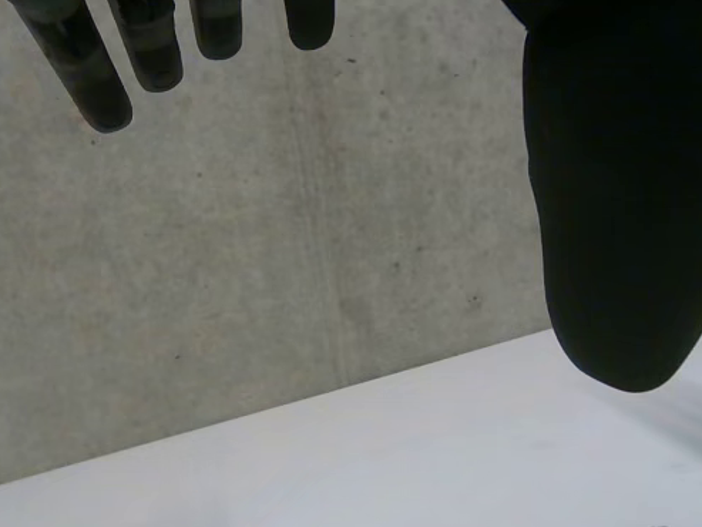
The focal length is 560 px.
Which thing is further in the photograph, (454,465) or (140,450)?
(140,450)

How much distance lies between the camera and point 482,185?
79.1 centimetres

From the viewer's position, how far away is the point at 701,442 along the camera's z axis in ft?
1.750

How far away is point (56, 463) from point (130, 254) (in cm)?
27.5

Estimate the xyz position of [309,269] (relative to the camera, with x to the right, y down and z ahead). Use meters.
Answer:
(-0.054, 0.008, 0.731)

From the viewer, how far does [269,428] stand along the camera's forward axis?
0.690 meters

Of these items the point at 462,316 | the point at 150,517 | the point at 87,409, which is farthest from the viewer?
the point at 462,316

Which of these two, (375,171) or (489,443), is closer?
(489,443)

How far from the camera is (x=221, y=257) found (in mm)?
690

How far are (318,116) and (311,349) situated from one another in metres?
0.305

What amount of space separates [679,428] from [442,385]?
0.270m

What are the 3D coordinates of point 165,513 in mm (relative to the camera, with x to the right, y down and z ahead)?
(-184, 249, 547)

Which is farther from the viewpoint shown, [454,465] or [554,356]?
[554,356]

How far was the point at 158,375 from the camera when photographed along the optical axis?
2.267ft

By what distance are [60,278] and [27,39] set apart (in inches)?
10.42

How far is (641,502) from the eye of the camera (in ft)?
1.538

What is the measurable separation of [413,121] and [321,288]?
25.2 cm

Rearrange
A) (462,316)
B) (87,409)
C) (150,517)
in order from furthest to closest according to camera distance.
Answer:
(462,316) > (87,409) > (150,517)

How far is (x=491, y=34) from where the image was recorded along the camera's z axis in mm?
755

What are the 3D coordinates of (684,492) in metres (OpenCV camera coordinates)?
(0.277, 0.191, 0.473)

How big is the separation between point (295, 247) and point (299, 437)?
0.771ft

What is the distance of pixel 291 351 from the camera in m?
0.742

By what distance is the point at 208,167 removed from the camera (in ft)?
2.185
